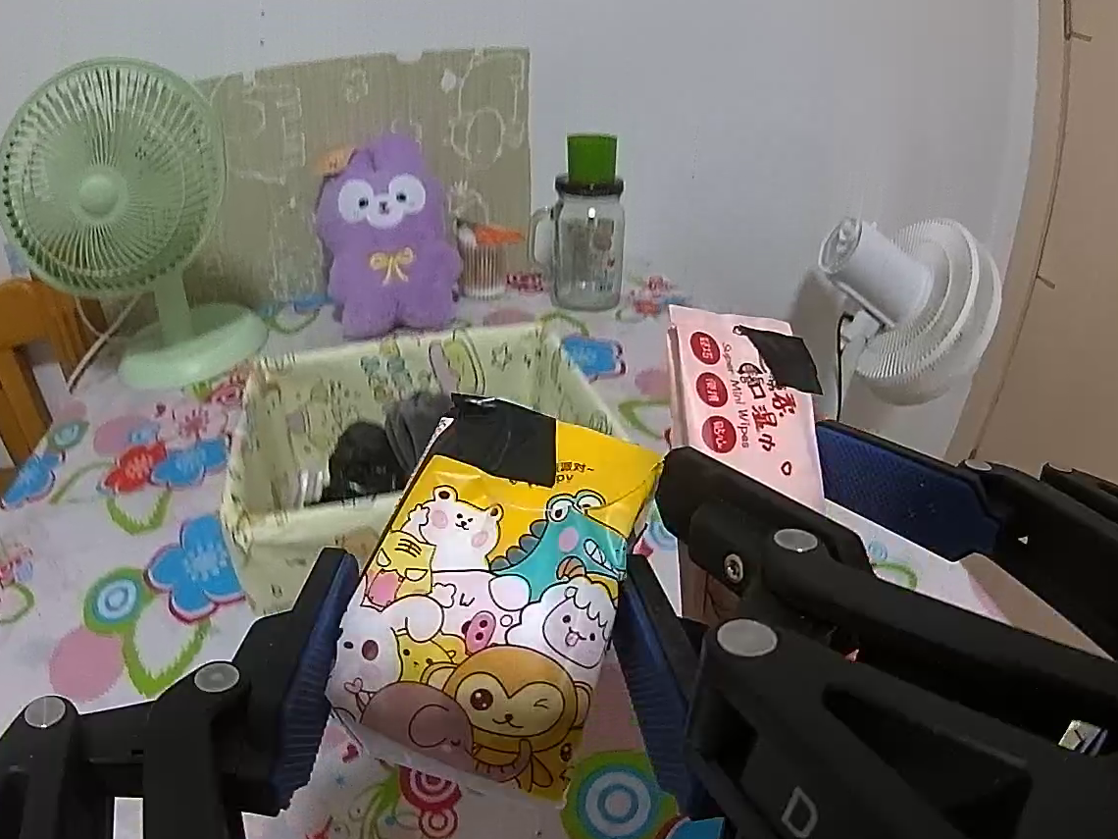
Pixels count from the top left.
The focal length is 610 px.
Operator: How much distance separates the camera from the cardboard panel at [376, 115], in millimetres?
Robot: 619 millimetres
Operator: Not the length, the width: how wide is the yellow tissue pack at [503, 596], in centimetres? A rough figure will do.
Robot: 4 centimetres
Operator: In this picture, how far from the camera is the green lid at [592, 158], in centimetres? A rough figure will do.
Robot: 56 centimetres
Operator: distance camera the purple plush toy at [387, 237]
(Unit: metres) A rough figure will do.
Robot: 0.58 metres
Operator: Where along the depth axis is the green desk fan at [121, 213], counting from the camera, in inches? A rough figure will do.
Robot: 16 inches
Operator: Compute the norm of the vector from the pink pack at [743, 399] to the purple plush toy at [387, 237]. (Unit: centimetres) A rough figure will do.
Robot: 50 centimetres
